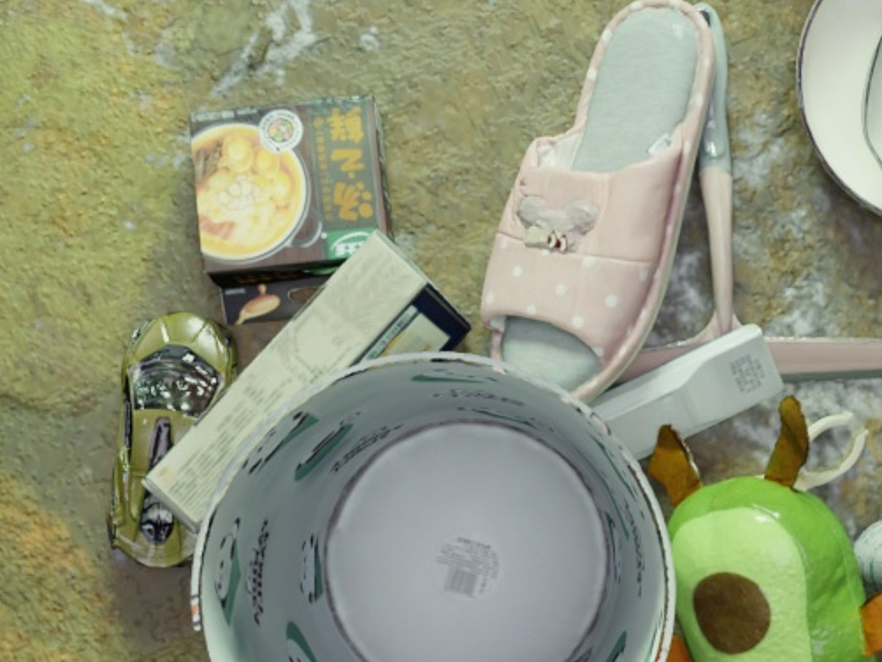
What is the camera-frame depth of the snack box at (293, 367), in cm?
92.2
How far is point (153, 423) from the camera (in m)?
0.965
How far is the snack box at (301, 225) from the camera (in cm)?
99.5
